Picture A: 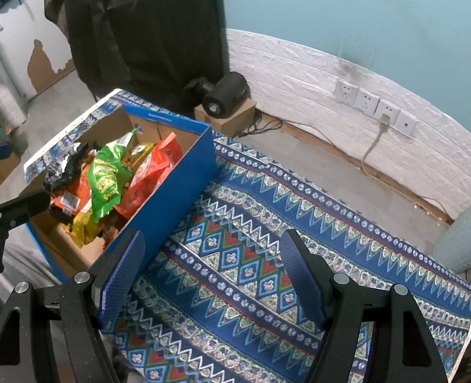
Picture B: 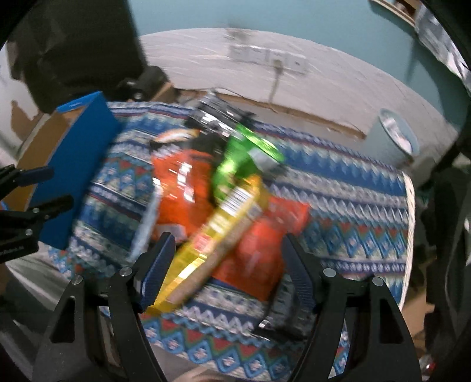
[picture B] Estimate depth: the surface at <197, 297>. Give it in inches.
8.2 inches
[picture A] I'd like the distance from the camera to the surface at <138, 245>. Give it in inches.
3.7 inches
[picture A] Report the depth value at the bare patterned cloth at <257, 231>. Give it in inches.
13.2 inches
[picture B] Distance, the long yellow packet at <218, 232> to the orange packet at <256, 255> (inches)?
2.3 inches
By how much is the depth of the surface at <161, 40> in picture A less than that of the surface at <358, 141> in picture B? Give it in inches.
6.0 inches
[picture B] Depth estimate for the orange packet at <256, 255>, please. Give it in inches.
8.2 inches
